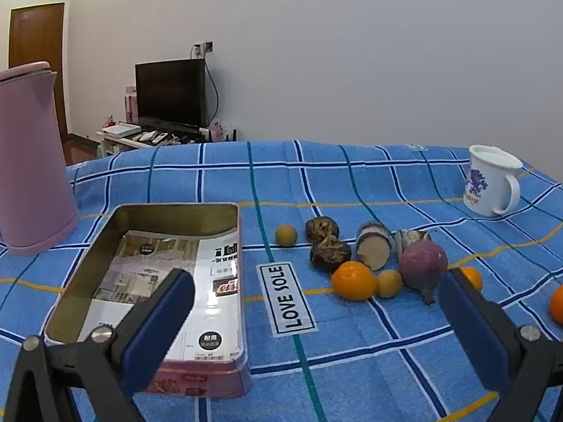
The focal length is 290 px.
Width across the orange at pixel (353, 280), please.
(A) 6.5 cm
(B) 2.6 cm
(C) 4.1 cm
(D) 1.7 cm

C

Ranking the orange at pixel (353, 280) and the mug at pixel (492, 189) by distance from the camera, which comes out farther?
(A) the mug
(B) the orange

A

